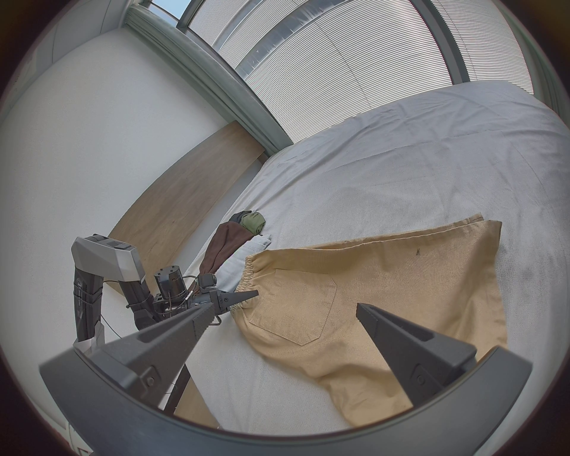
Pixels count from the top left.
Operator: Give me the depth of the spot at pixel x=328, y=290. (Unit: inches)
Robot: Approximately 9.4 in.
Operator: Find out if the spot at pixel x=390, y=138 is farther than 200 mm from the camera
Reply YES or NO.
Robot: YES
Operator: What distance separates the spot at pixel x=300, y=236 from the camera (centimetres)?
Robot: Close to 38.8 cm.
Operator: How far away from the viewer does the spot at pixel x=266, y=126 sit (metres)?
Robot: 1.117 m, roughly.
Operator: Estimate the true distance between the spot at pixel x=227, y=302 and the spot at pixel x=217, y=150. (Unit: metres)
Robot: Approximately 1.129 m.
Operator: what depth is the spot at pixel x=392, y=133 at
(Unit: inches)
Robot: Estimated at 16.3 in.
